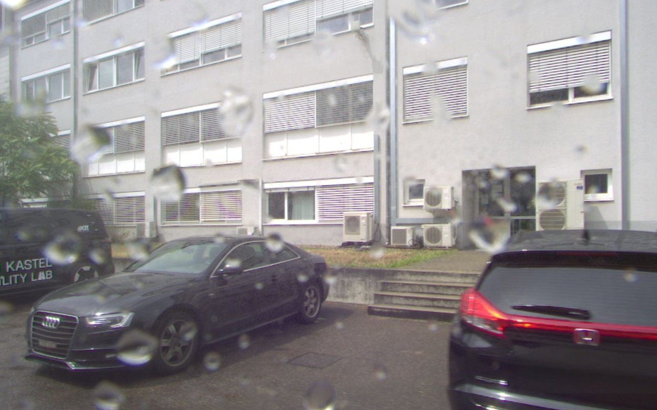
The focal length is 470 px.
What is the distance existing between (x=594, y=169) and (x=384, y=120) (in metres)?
5.84

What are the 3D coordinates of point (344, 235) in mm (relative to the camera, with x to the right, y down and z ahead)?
(485, 936, 14873)

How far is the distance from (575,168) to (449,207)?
3.18 metres

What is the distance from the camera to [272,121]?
54.7ft

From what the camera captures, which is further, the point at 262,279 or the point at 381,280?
the point at 381,280

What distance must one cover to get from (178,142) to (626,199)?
16.5m

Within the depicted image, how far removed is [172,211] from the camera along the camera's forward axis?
2067 cm

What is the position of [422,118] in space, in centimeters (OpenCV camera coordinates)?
(279, -245, 1406)

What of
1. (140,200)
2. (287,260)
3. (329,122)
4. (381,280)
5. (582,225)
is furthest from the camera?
(140,200)

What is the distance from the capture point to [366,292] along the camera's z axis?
860cm

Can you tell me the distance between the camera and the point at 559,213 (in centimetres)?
1156

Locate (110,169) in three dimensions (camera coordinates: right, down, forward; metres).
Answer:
(-9.91, -1.52, 21.19)

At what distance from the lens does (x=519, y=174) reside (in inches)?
601

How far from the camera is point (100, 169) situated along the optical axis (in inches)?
848

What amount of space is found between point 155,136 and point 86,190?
5.13 m

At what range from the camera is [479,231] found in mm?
14584

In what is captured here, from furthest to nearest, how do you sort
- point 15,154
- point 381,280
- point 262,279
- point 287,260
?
1. point 15,154
2. point 381,280
3. point 287,260
4. point 262,279

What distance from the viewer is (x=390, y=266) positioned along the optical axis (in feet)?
29.0

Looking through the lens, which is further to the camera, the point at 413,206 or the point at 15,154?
the point at 15,154

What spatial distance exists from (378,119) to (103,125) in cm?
1355

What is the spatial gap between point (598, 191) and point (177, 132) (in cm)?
1523

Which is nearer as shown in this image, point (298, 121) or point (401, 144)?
point (401, 144)

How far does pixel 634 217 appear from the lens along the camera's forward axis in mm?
11264
